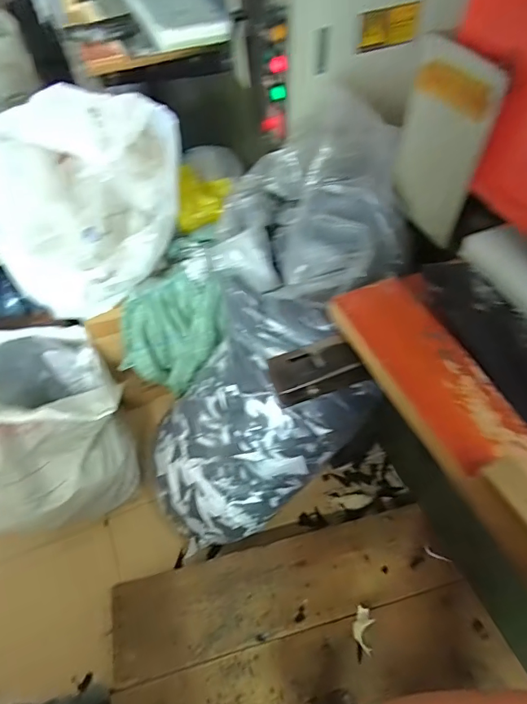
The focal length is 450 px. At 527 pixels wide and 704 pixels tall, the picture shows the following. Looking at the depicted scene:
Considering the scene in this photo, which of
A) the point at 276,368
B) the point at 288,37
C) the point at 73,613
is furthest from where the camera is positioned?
the point at 73,613

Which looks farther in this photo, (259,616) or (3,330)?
(3,330)

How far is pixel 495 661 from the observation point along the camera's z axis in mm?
1140

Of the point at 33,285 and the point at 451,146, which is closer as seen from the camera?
the point at 451,146

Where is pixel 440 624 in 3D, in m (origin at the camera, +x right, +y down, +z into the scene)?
(0.470, 0.722, 1.181)

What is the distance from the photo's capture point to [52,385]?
4.758ft

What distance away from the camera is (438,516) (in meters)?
1.256

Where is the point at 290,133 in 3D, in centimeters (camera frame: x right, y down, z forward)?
(6.3, -51.4, 105.1)

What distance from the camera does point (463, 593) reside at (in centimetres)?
120.9

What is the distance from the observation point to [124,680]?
111.4 centimetres

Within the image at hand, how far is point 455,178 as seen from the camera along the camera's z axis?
2.314 ft

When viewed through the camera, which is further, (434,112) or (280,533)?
(280,533)

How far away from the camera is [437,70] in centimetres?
65.4

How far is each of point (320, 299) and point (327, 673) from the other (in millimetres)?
948

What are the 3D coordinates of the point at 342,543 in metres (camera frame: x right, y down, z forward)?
(0.230, 0.554, 1.292)

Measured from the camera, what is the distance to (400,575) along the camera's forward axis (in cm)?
123.9

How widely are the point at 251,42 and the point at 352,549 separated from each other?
4.497 feet

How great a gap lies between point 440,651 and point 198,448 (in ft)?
2.692

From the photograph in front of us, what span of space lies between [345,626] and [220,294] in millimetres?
980

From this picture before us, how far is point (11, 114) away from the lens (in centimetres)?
91.0

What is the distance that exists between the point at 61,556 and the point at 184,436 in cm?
61.5

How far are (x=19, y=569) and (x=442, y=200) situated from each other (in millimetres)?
1586

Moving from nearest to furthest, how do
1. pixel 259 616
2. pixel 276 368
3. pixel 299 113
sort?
pixel 276 368 → pixel 299 113 → pixel 259 616
